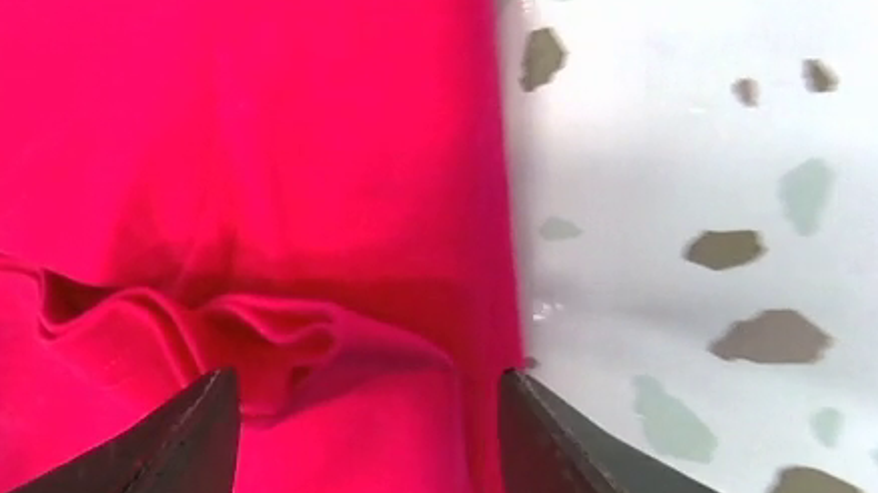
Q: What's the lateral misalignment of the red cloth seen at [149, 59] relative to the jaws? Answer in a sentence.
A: The left/right displacement of the red cloth seen at [149, 59] relative to the tool tip is 5.5 cm left.
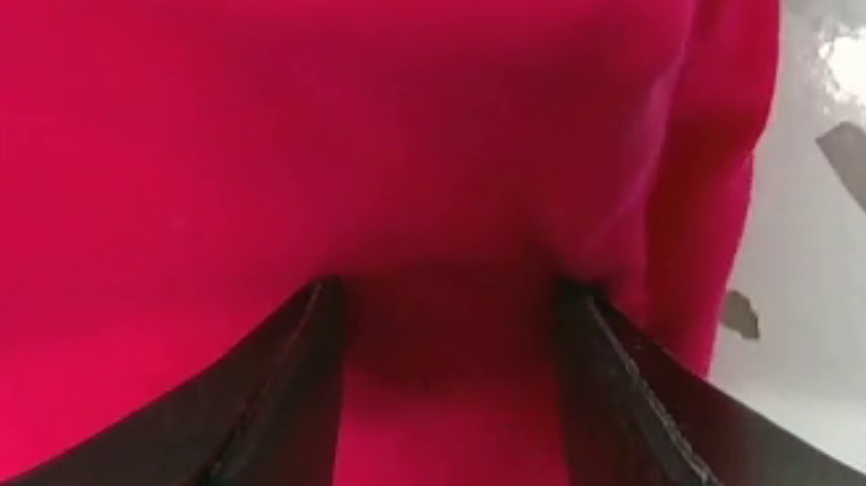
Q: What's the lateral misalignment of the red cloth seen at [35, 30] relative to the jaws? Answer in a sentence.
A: The left/right displacement of the red cloth seen at [35, 30] relative to the tool tip is 5.4 cm left.
